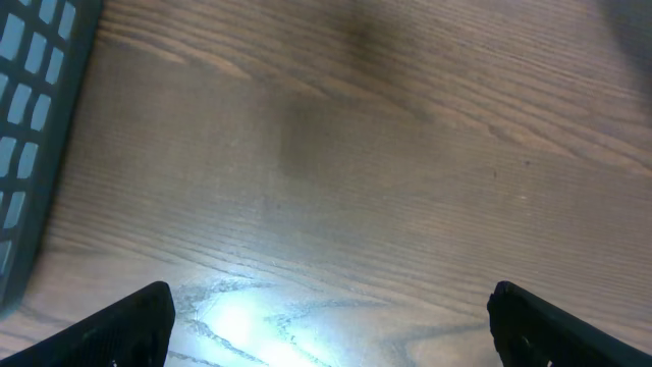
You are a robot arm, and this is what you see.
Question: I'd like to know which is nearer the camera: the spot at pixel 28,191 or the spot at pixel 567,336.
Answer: Pretty sure it's the spot at pixel 567,336.

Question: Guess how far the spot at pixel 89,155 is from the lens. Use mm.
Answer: Close to 292 millimeters.

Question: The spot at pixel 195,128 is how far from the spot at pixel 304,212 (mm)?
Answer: The distance is about 127 millimeters.

